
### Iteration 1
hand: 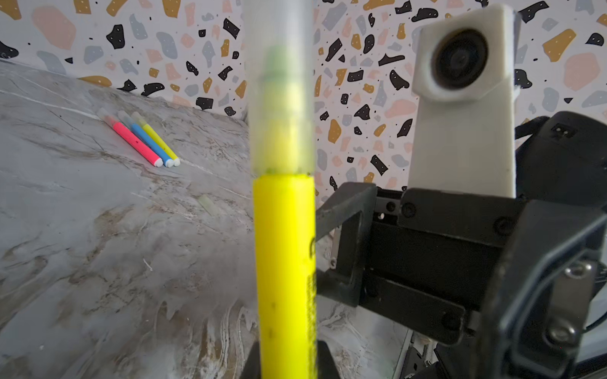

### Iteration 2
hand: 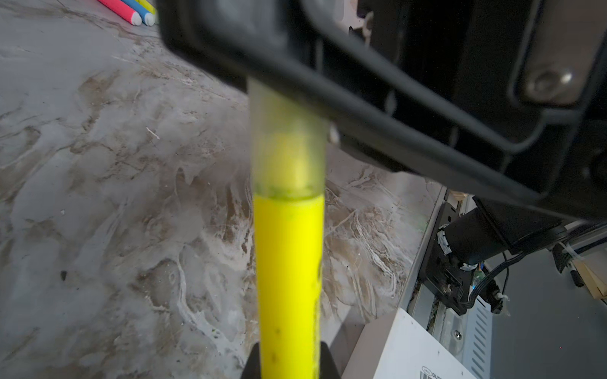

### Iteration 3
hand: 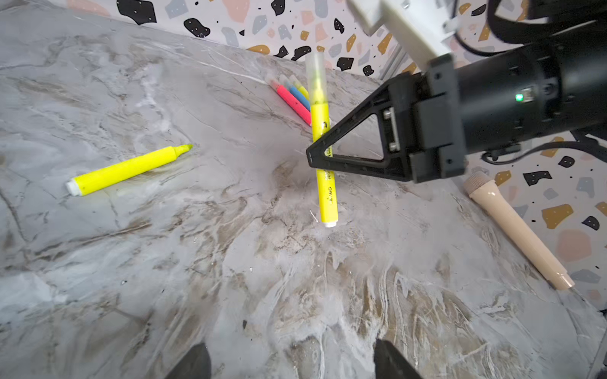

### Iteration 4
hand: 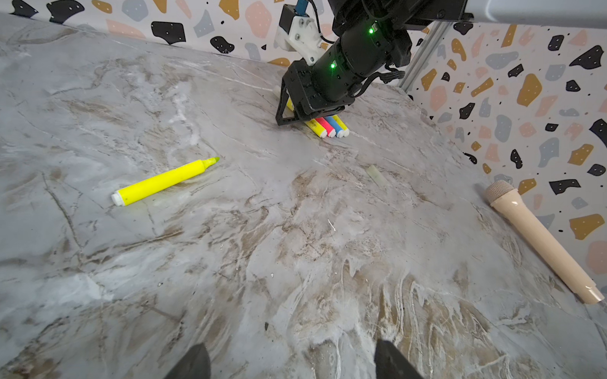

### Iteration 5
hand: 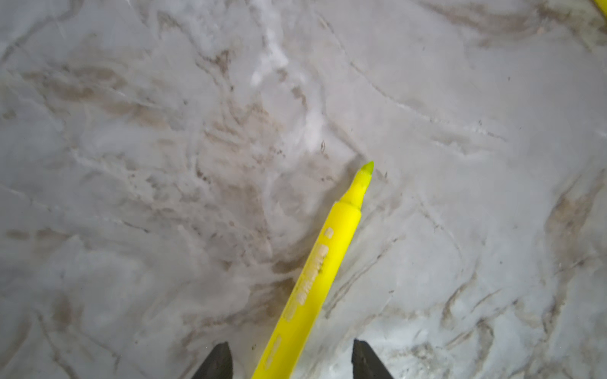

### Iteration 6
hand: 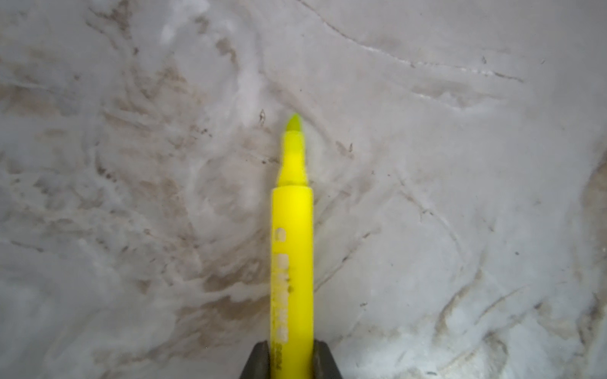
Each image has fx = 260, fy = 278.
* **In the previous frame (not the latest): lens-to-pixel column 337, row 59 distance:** 0.155 metres
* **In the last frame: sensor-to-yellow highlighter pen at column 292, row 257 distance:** 0.085 metres
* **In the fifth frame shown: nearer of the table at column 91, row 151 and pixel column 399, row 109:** the table at column 91, row 151
